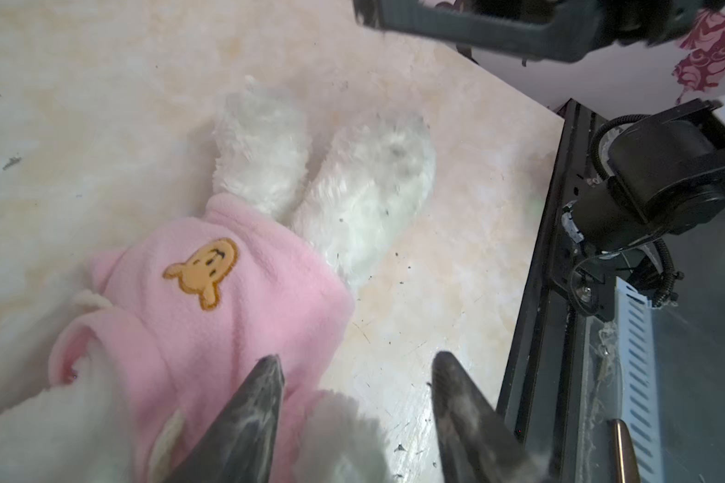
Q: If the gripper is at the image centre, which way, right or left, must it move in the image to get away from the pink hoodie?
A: right
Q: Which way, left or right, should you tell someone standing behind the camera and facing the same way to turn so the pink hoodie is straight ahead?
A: left
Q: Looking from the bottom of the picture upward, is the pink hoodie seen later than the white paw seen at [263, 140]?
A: no
